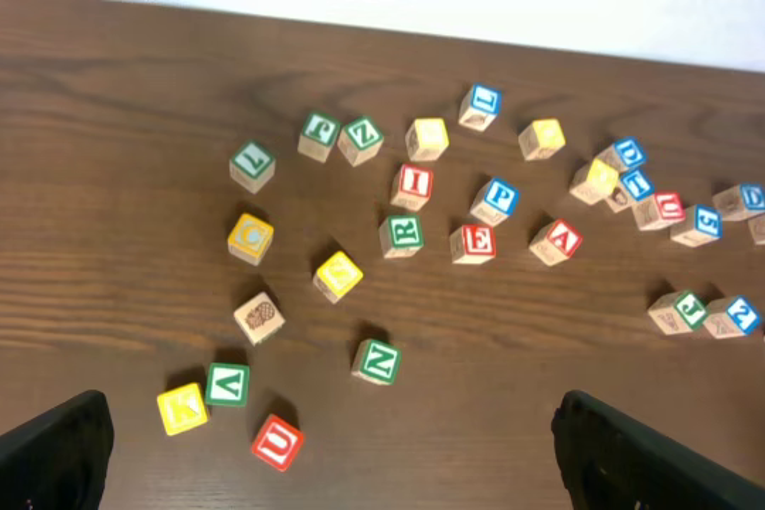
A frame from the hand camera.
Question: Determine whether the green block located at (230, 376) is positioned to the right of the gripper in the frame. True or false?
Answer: False

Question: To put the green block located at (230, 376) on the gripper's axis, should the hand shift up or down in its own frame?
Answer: down

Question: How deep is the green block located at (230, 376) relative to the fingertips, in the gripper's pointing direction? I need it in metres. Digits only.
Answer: 0.205

